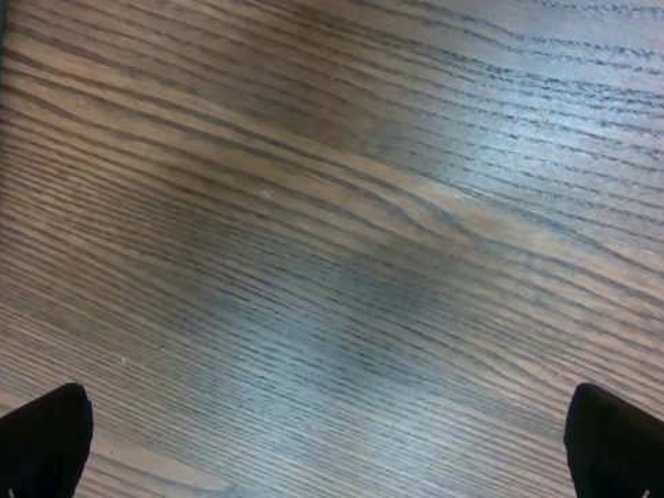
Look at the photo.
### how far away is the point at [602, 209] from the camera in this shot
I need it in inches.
6.2 in.

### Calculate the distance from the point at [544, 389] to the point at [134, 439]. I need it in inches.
7.3 in.

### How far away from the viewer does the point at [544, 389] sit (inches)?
7.1 in.

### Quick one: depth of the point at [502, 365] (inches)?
7.0 in.

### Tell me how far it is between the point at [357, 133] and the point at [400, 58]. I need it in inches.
1.1 in.

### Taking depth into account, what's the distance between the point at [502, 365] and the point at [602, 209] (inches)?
2.7 in.

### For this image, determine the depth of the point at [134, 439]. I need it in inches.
8.4 in.

